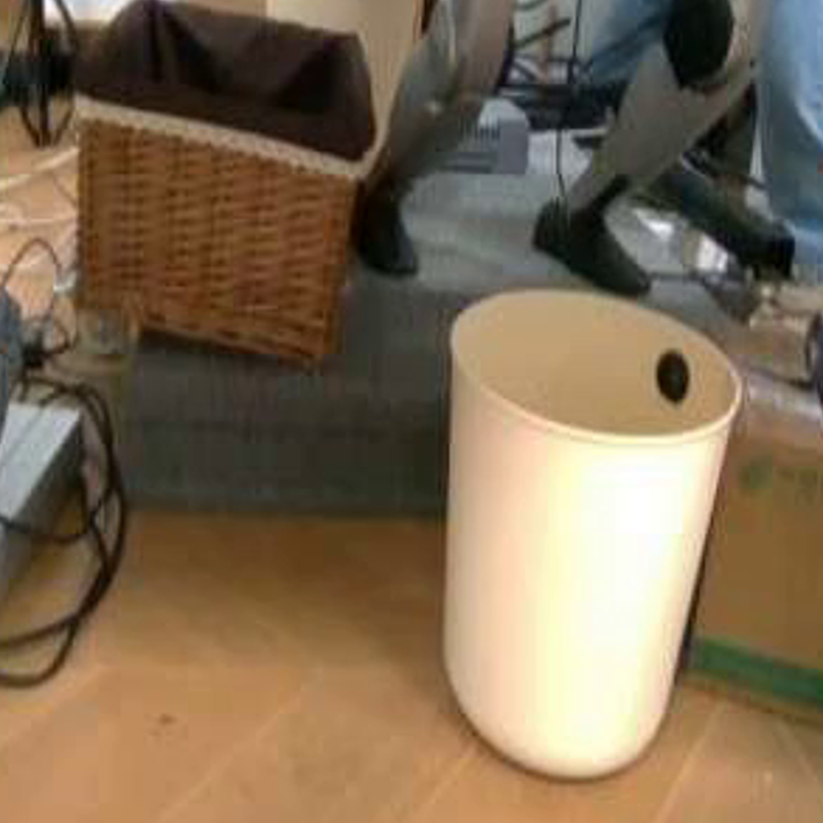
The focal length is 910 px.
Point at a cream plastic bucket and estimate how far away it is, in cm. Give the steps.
Pixel: (577, 518)
Opposite edges: (450, 530), (703, 538)
Span in pixels = sqrt((703 - 450)^2 + (538 - 530)^2) = 253 px
Real span ≈ 19.2 cm
Distance = focal length * real span / span in pixels = 910 * 19.2 / 253 = 69.1 cm
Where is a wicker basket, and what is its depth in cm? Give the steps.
Pixel: (214, 226)
Opposite edges: (79, 206), (343, 260)
Span in pixels = sqrt((343 - 79)^2 + (260 - 206)^2) = 269 px
Real span ≈ 29.3 cm
Distance = focal length * real span / span in pixels = 910 * 29.3 / 269 = 99.1 cm
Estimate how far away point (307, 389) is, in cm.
100.1
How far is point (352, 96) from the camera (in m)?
1.112
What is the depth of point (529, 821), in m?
0.720
